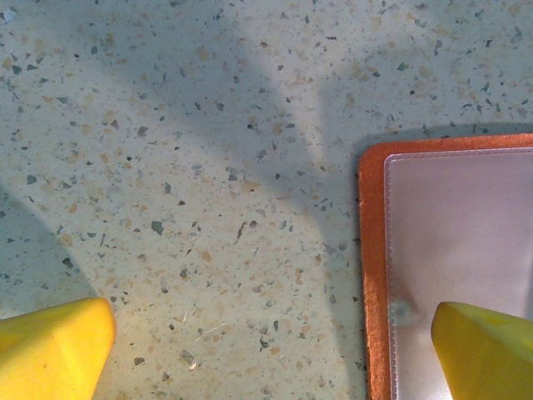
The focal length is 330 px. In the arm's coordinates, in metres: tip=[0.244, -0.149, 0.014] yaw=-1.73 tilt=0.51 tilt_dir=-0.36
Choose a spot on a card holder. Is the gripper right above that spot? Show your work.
Card holder: at (372, 251)
Going straight down, the gripper lands at: (268, 312)
Error right in the picture ≈ 0.032 m
Error up in the picture ≈ 0.018 m
Picture right, in the arm's axes = (cos(yaw), sin(yaw)) = (cos(-1.73), sin(-1.73)) = (-0.159, -0.987)
Picture up, in the arm's axes = (-sin(yaw), cos(yaw)) = (0.987, -0.159)
Move = error right × picture right + error up × picture up = 0.032 × (-0.159, -0.987) + 0.018 × (0.987, -0.159) = (0.013, -0.034) m
Goal = tip + move = (0.244, -0.149) + (0.013, -0.034) = (0.257, -0.183) m
Length of the move = √(0.013² + (-0.034)²) = 0.036 m
Lined up (within 0.02 m)? 0.036 ≥ 0.02, so no
